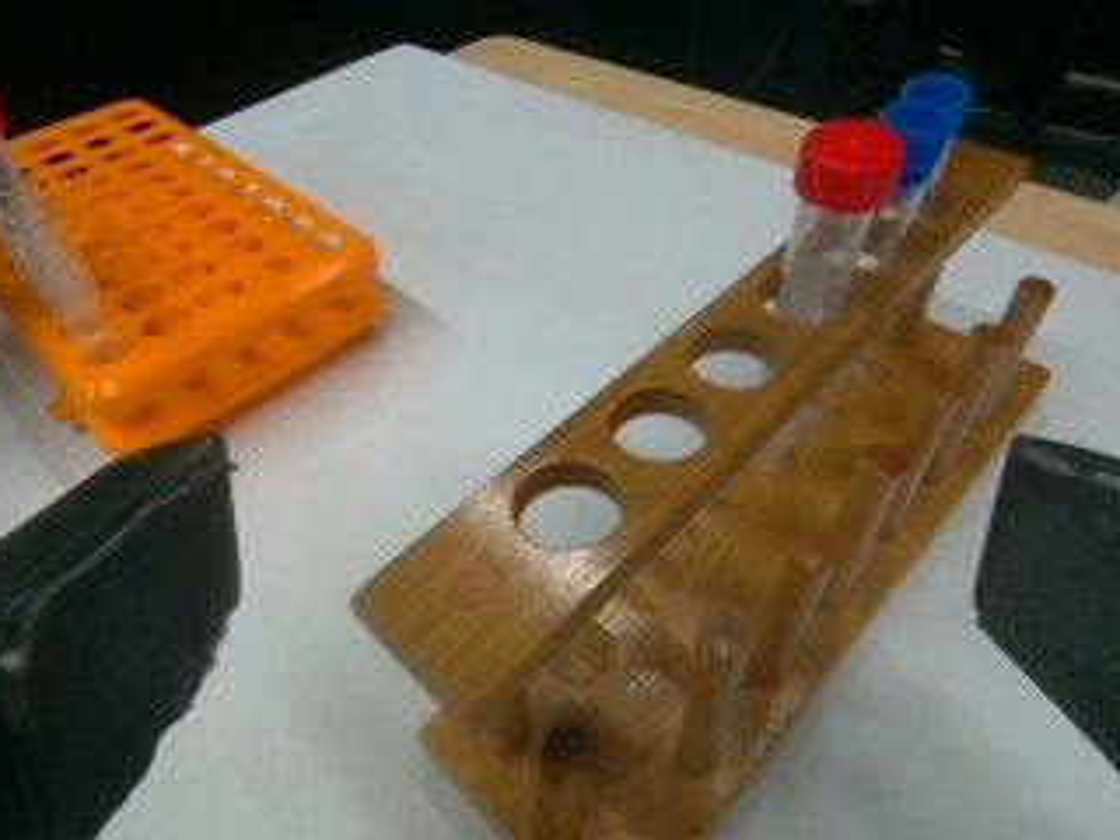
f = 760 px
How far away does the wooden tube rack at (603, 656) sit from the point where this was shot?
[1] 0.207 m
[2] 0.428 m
[1]
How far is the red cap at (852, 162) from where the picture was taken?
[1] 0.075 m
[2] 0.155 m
[2]
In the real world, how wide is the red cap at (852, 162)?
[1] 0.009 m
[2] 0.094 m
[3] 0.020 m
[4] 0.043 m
[3]
